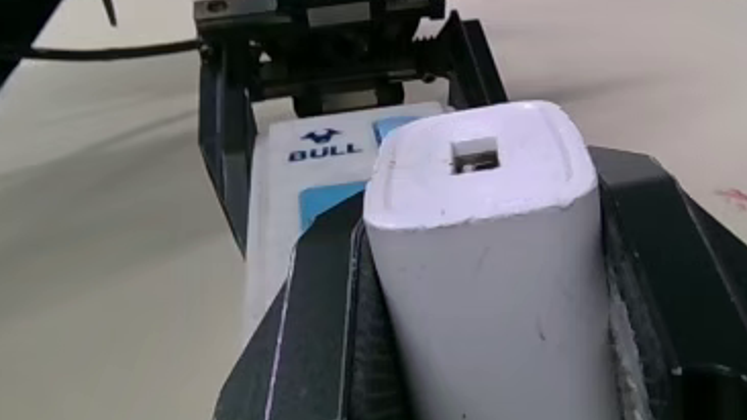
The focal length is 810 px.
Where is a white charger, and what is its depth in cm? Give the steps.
Pixel: (499, 327)
Opposite edges: (400, 357), (610, 324)
Size in pixels = √((610 − 400)² + (357 − 324)²) = 213 px
Physical size ≈ 2.0 cm
Depth = focal length × physical size / size in pixels = 810 × 2.0 / 213 = 7.6 cm
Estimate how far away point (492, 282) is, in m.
0.073
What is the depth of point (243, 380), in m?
0.066
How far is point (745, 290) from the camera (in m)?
0.065
